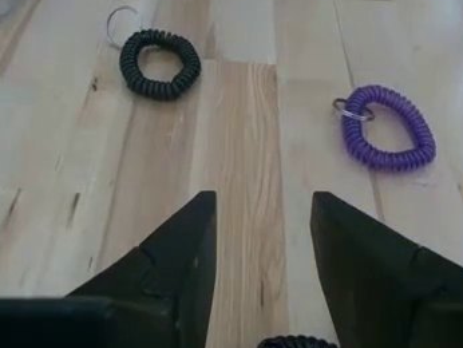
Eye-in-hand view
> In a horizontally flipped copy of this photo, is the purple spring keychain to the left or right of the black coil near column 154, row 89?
left
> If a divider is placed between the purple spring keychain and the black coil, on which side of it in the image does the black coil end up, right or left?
left
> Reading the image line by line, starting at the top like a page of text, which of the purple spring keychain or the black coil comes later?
the purple spring keychain
